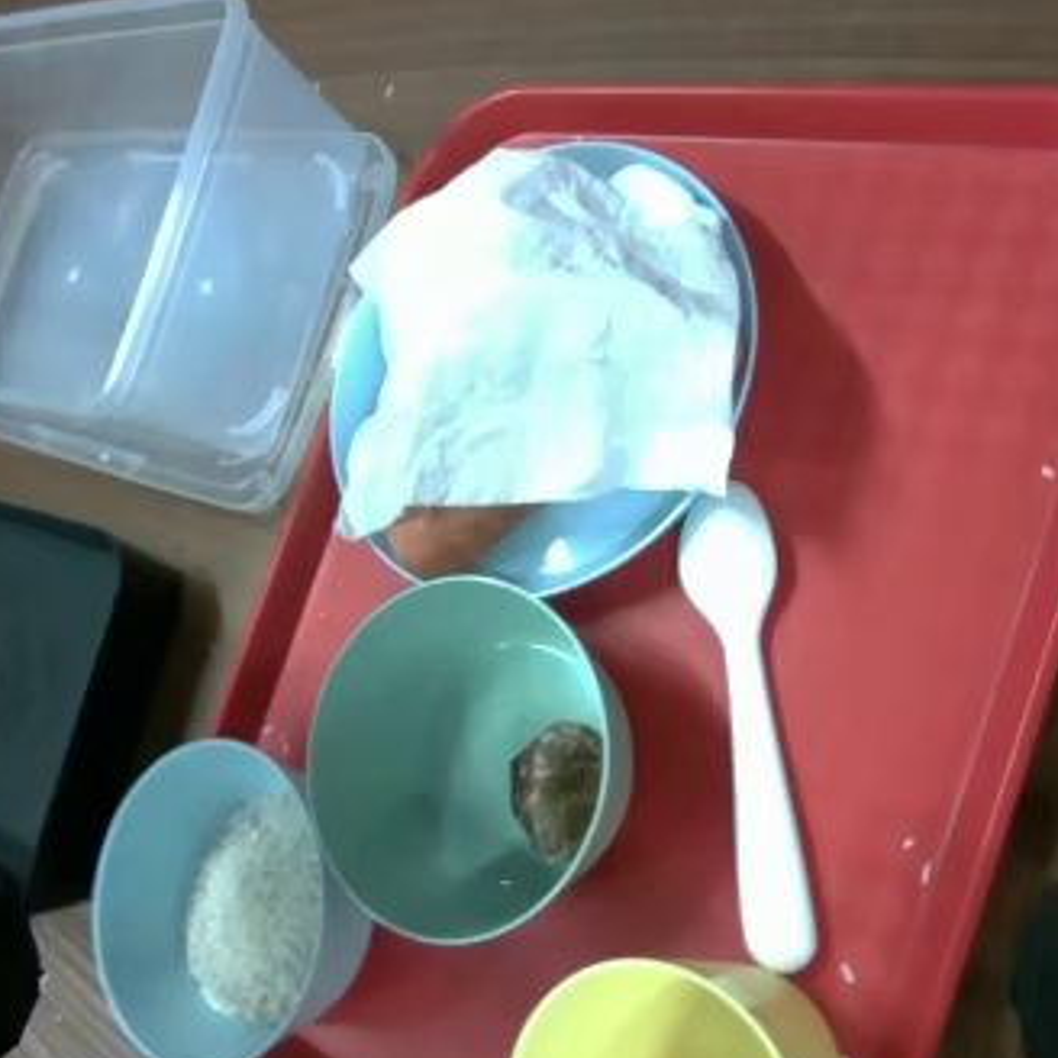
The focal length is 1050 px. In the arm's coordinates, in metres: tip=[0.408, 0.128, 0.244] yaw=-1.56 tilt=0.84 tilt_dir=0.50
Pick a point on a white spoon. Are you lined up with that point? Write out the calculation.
White spoon: at (753, 711)
Where the gripper would land if lowered straight down: (921, 880)
Offset right in the picture ≈ -0.045 m
Offset up in the picture ≈ 0.051 m
Picture right, in the arm's axes = (cos(yaw), sin(yaw)) = (cos(-1.56), sin(-1.56)) = (0.011, -1.000)
Picture up, in the arm's axes = (-sin(yaw), cos(yaw)) = (1.000, 0.011)
Move = offset right × picture right + offset up × picture up = -0.045 × (0.011, -1.000) + 0.051 × (1.000, 0.011) = (0.051, 0.046) m
New position = tip + move = (0.408, 0.128) + (0.051, 0.046) = (0.459, 0.174) m
Length of the move = √(0.051² + 0.046²) = 0.069 m
Lined up (within 0.02 m)? 0.069 ≥ 0.02, so no
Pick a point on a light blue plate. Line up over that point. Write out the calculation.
Light blue plate: at (598, 540)
Where the gripper would land if lowered straight down: (921, 880)
Offset right in the picture ≈ -0.099 m
Offset up in the picture ≈ 0.117 m
Picture right, in the arm's axes = (cos(yaw), sin(yaw)) = (cos(-1.56), sin(-1.56)) = (0.011, -1.000)
Picture up, in the arm's axes = (-sin(yaw), cos(yaw)) = (1.000, 0.011)
Move = offset right × picture right + offset up × picture up = -0.099 × (0.011, -1.000) + 0.117 × (1.000, 0.011) = (0.116, 0.100) m
New position = tip + move = (0.408, 0.128) + (0.116, 0.100) = (0.524, 0.228) m
Length of the move = √(0.116² + 0.100²) = 0.153 m
Lined up to begin with (within 0.02 m)? 0.153 ≥ 0.02, so no
